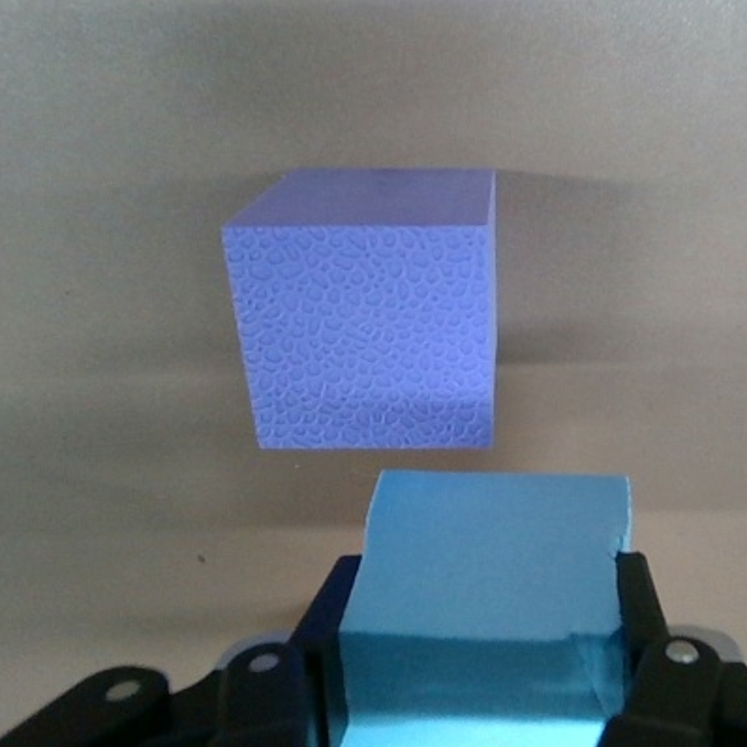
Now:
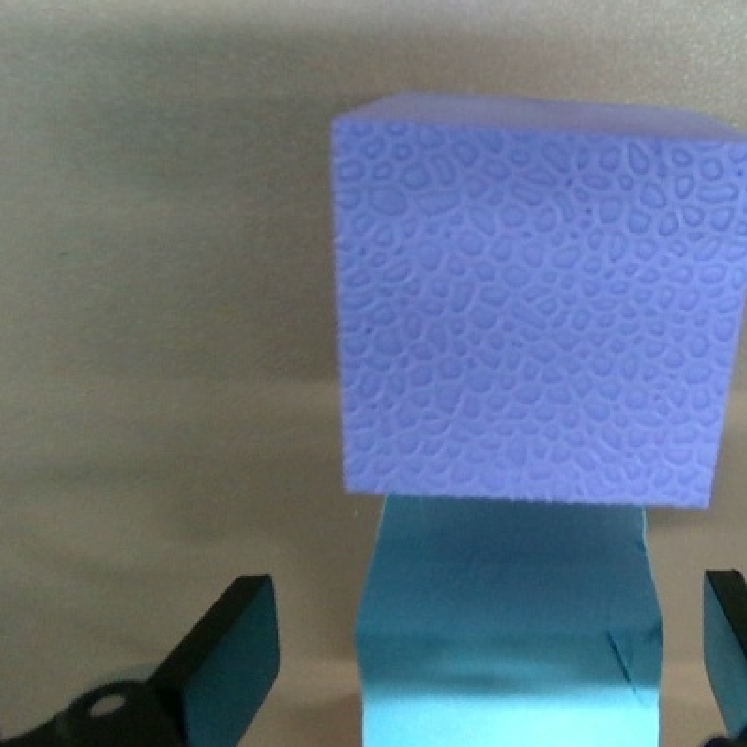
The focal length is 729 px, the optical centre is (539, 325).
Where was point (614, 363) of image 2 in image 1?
[414, 360]
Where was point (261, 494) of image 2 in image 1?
[229, 456]
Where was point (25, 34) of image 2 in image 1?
[27, 143]
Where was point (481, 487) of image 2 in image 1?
[344, 441]
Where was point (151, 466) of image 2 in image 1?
[146, 440]
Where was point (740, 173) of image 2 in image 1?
[471, 243]
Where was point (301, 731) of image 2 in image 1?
[278, 632]
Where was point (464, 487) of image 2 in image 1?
[334, 442]
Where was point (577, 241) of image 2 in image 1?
[378, 289]
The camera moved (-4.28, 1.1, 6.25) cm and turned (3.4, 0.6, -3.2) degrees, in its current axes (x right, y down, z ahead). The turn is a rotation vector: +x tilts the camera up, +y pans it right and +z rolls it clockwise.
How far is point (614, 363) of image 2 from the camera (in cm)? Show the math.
In image 1: (414, 360)
Lens distortion: small
Without the rotation = (414, 360) rotated by (-3.4, -0.6, 3.2) degrees = (403, 396)
Disparity in x = 403 − 614 = -211 px
Pixels from centre = 403 − 539 = -136 px
Depth = (focal length × move right − pixels from centre × move ahead) / disparity = (729 × (-4.28) − (-136) × 6.25) / (-211) = (-3120.12 − (-850)) / (-211) = -2270.12 / (-211) = 10.8 cm
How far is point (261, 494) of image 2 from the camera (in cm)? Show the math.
In image 1: (229, 456)
Lens distortion: small
Without the rotation = (229, 456) rotated by (-3.4, -0.6, 3.2) degrees = (208, 484)
Disparity in x = 208 − 261 = -53 px
Pixels from centre = 208 − 539 = -331 px
Depth = (focal length × move right − pixels from centre × move ahead) / disparity = (729 × (-4.28) − (-331) × 6.25) / (-53) = (-3120.12 − (-2068.75)) / (-53) = -1051.37 / (-53) = 19.8 cm
